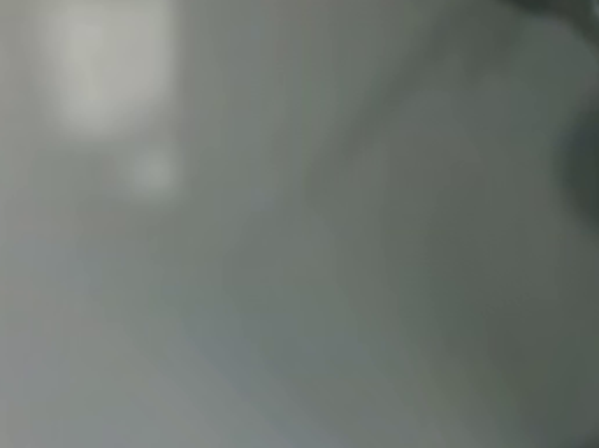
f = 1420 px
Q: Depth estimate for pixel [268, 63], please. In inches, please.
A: I'd say 9.2 in.
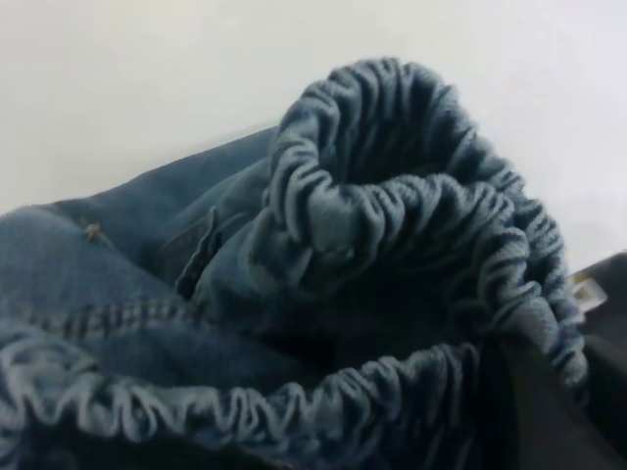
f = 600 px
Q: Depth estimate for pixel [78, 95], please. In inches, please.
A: I'd say 13.8 in.
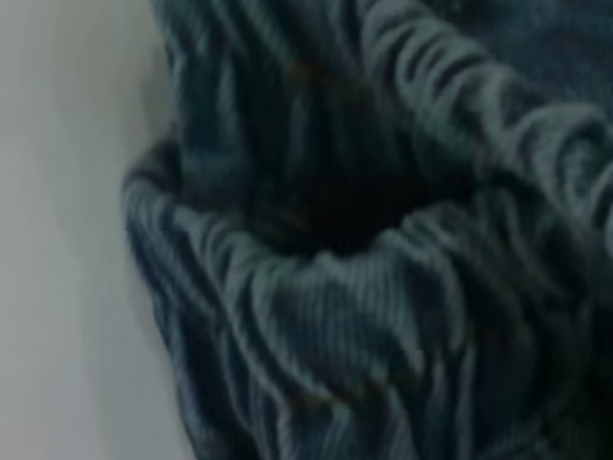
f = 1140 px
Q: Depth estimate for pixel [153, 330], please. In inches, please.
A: I'd say 7.3 in.
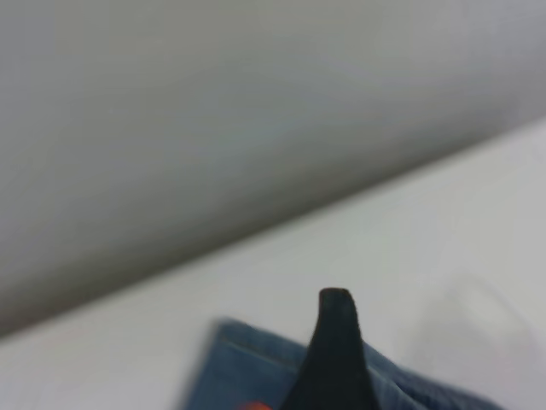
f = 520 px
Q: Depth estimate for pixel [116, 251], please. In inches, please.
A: I'd say 16.2 in.
